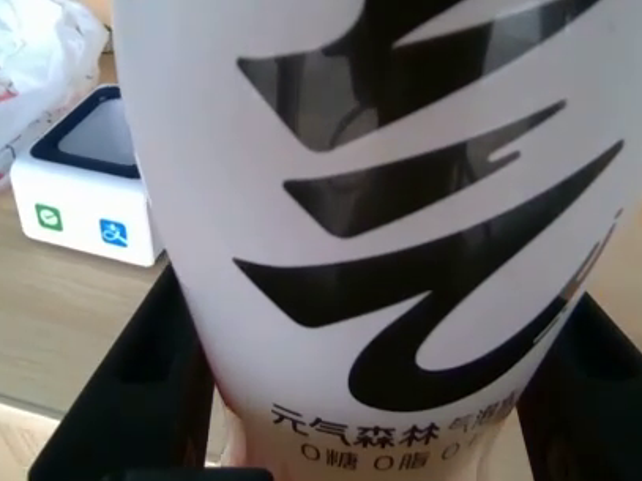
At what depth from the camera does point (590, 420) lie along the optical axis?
74 mm

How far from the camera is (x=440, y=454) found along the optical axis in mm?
85

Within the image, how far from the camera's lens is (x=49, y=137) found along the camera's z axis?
0.332 m

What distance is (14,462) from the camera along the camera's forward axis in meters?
0.298

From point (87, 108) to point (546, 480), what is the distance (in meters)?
0.362

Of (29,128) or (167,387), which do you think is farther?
(29,128)

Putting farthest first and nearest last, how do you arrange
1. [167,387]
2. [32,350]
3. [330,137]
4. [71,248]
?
[71,248] → [32,350] → [167,387] → [330,137]

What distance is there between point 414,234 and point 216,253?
0.025 meters

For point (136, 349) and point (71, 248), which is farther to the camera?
point (71, 248)

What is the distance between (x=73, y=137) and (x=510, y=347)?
1.088ft

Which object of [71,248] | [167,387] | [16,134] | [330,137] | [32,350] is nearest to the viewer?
[330,137]

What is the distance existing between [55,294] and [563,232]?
315 millimetres

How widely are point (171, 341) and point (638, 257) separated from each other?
0.376 meters

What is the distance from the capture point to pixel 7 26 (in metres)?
0.515

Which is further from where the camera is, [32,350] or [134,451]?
[32,350]

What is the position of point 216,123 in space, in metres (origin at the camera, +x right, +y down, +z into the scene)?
(-0.011, -0.012, 0.055)

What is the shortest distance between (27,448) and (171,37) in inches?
11.71

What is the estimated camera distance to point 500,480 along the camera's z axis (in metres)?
0.238

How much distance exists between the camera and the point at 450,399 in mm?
76

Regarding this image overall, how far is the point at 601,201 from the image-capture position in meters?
0.062

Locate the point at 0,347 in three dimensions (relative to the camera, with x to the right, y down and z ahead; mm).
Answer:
(-176, 59, 281)

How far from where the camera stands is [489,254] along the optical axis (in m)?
0.061

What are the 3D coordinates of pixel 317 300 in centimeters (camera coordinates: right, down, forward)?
(0.0, 0.8, 6.4)
